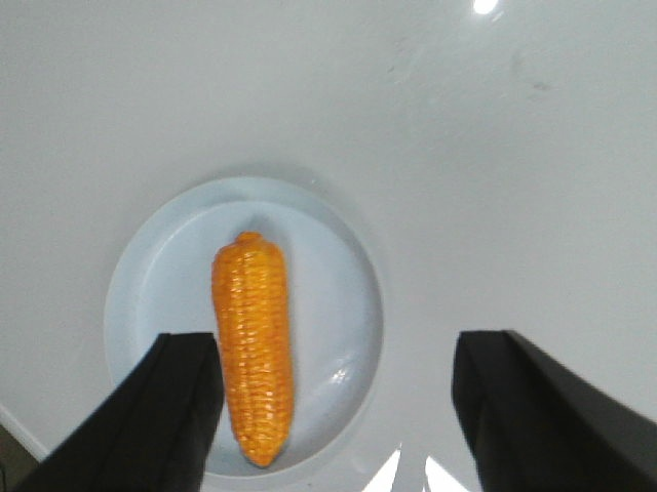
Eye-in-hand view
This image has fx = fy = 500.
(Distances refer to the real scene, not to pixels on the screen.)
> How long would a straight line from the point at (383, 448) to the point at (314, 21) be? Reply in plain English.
Straight-line distance, the point at (383, 448) to the point at (314, 21): 10.9 inches.
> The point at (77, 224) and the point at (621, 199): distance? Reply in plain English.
As the crow flies, the point at (77, 224) to the point at (621, 199) is 13.9 inches.
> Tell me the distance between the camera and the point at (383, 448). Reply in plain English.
The point at (383, 448) appears at a camera distance of 12.3 inches.
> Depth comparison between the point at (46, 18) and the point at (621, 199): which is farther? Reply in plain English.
Between the point at (46, 18) and the point at (621, 199), the more distant from the lens is the point at (46, 18).
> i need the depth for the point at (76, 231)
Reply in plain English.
The point at (76, 231) sits 14.1 inches from the camera.
